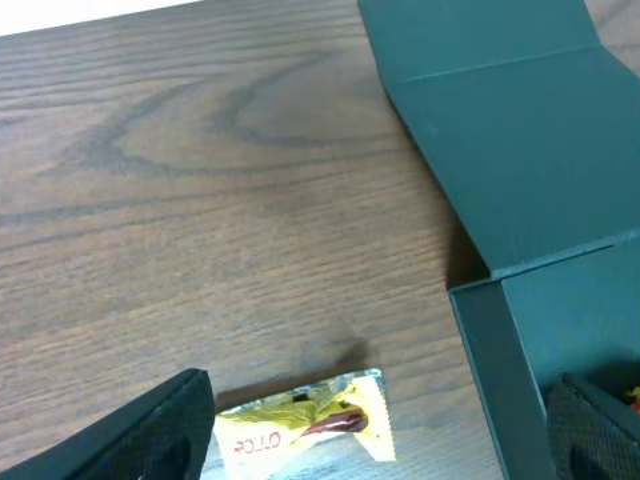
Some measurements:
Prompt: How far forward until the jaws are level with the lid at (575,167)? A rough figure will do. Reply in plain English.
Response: Moving straight along its axis, the tool tip reaches the level of the lid at (575,167) after 205 millimeters.

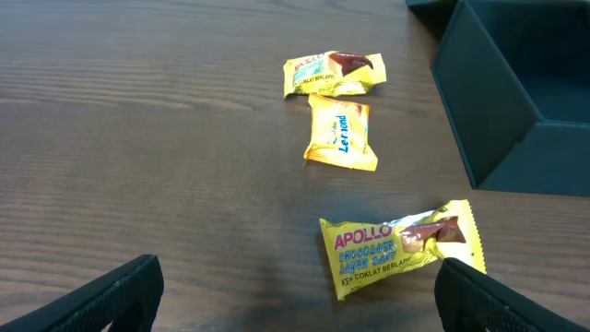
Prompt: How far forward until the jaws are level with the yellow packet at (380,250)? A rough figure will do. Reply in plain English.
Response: Moving straight along its axis, the tool tip reaches the level of the yellow packet at (380,250) after 73 millimeters.

